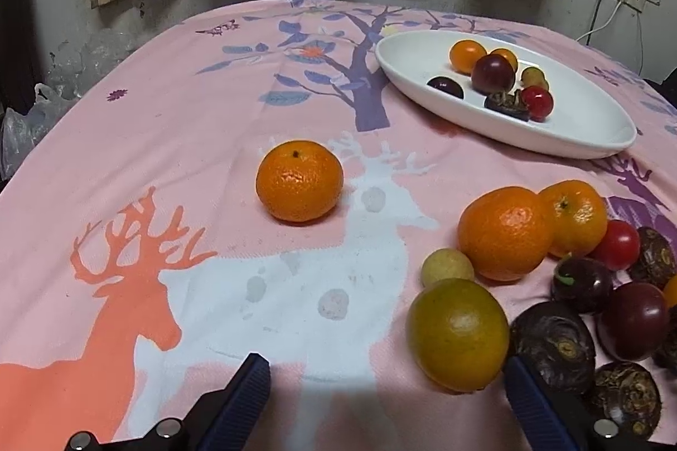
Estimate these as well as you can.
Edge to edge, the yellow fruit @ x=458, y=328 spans 35 millimeters.
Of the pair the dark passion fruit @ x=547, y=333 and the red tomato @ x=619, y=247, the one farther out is the red tomato.
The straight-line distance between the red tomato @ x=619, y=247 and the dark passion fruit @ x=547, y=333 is 80 millimeters.
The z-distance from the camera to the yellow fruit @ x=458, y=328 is 107 millimeters.
